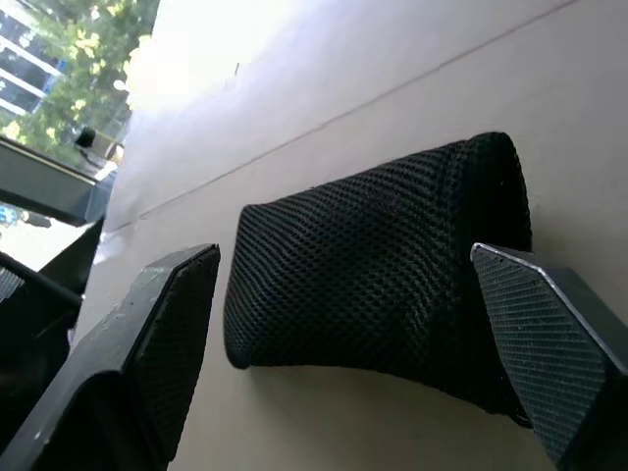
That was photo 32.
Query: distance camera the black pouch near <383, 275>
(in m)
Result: about 0.137 m
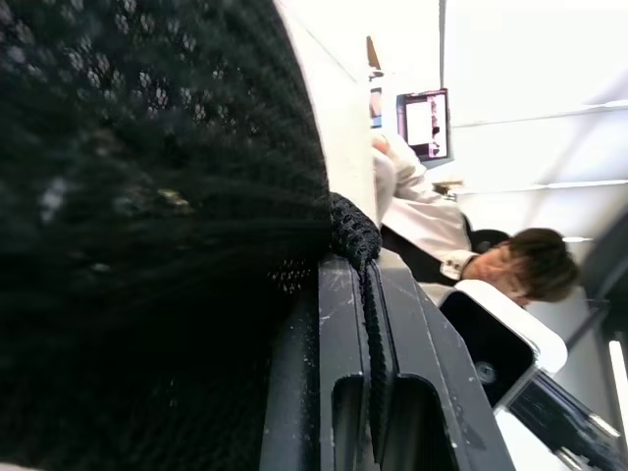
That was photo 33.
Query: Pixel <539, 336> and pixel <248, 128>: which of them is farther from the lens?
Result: pixel <539, 336>
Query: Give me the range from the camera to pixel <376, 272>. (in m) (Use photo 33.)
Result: about 0.078 m
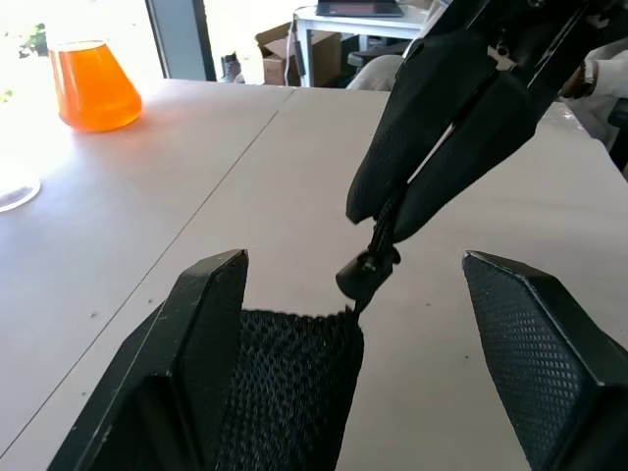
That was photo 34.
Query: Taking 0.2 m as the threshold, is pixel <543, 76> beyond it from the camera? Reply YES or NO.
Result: NO
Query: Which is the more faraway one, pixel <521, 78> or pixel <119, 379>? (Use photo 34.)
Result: pixel <521, 78>
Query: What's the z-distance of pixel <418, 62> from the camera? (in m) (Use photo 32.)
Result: about 0.210 m
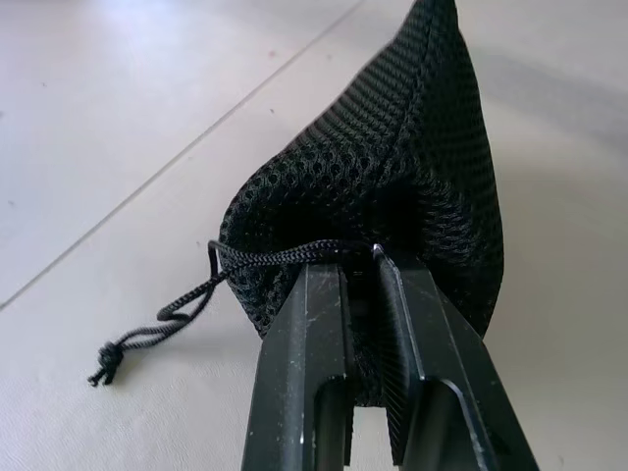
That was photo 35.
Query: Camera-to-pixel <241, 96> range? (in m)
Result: about 0.210 m
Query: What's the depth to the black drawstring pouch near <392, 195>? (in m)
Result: about 0.091 m
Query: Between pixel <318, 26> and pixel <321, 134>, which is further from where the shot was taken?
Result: pixel <318, 26>
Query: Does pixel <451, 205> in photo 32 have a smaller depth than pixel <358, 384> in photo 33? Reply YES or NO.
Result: NO
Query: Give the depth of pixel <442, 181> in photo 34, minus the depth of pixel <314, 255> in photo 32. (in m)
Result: -0.053 m
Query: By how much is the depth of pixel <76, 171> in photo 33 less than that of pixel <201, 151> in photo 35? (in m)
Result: 0.124 m
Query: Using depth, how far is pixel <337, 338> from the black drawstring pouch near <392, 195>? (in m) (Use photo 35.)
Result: about 0.041 m
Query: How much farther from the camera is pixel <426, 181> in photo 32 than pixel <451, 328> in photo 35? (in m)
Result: 0.071 m
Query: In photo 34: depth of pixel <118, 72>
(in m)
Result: about 0.458 m
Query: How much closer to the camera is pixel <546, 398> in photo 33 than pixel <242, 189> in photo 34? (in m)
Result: 0.226 m
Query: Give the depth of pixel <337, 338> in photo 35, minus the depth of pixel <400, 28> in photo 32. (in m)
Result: -0.167 m
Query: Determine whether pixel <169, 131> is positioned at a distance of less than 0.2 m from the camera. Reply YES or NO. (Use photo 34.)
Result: NO
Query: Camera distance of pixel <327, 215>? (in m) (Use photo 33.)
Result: about 0.089 m
